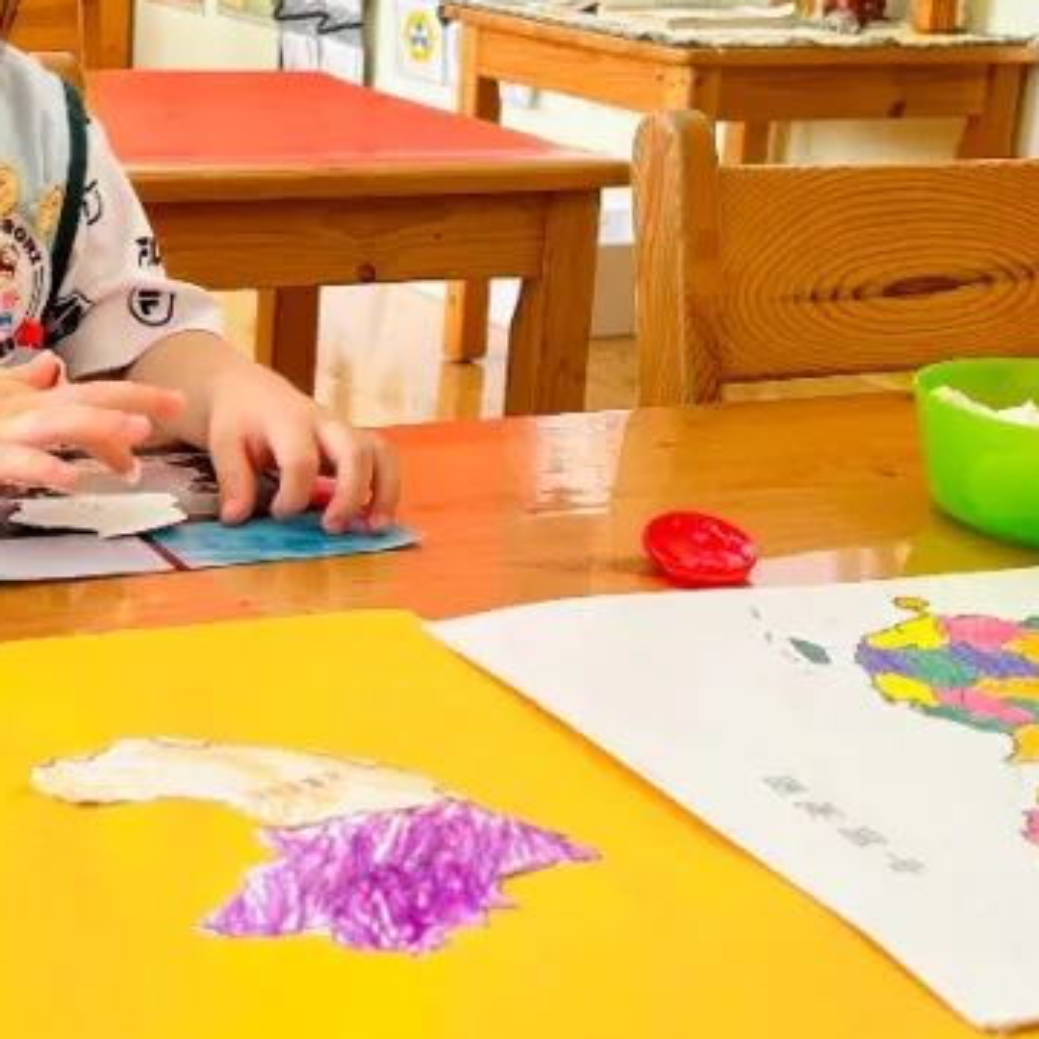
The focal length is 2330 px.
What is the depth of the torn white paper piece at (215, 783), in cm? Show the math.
Edge pixels: (36, 767), (436, 803)
True size ~ 11.0 cm
Size in pixels = sqrt((436 - 36)**2 + (803 - 767)**2) = 402 px
Depth = focal length * true size / size in pixels = 2330 * 11.0 / 402 = 63.8 cm
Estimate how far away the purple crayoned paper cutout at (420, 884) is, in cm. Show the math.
Edge pixels: (202, 926), (589, 853)
True size ~ 9.9 cm
Size in pixels = sqrt((589 - 202)**2 + (926 - 853)**2) = 394 px
Depth = focal length * true size / size in pixels = 2330 * 9.9 / 394 = 58.5 cm
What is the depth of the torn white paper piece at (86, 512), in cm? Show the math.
Edge pixels: (6, 518), (185, 513)
True size ~ 6.9 cm
Size in pixels = sqrt((185 - 6)**2 + (518 - 513)**2) = 179 px
Depth = focal length * true size / size in pixels = 2330 * 6.9 / 179 = 89.8 cm
